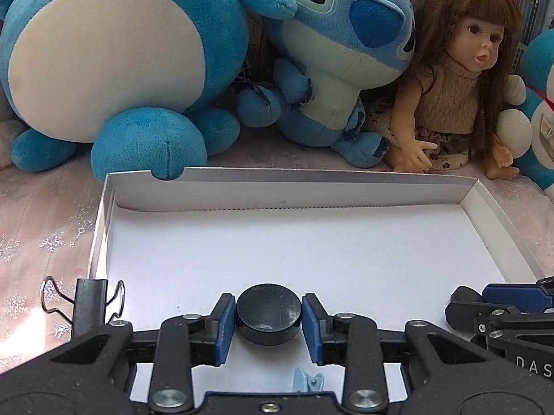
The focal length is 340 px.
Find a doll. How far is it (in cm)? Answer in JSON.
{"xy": [456, 87], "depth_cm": 28.9}
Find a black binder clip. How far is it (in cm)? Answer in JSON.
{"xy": [91, 302], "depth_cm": 12.7}
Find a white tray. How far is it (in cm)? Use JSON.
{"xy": [317, 196], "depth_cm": 23.4}
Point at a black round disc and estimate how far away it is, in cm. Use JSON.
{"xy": [268, 313], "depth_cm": 15.1}
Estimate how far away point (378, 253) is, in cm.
22.4
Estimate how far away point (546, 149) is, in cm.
32.1
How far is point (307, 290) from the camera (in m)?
0.20
